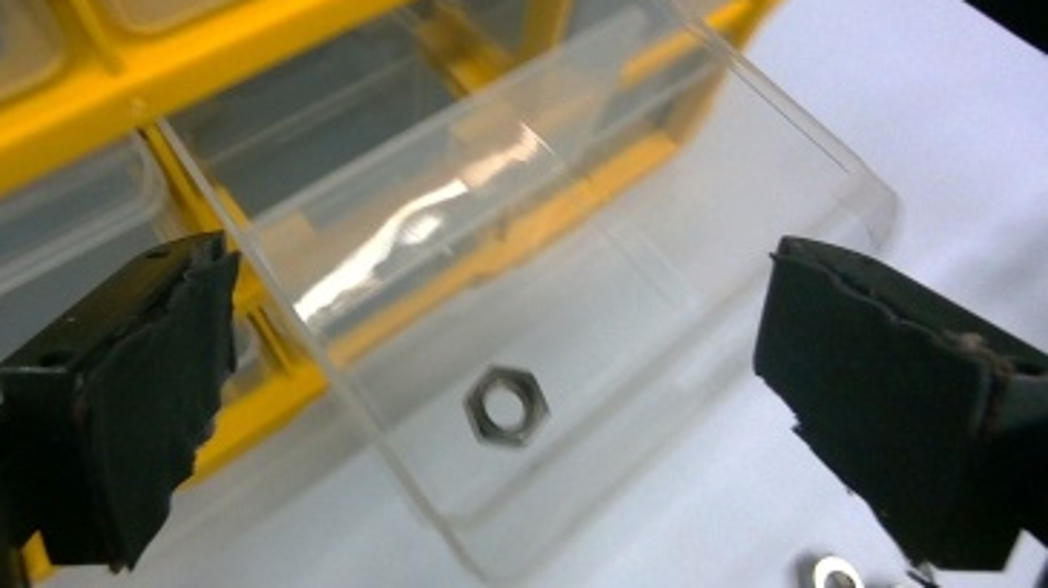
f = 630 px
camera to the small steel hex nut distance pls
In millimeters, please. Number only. 177
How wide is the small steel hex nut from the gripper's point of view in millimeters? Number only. 23
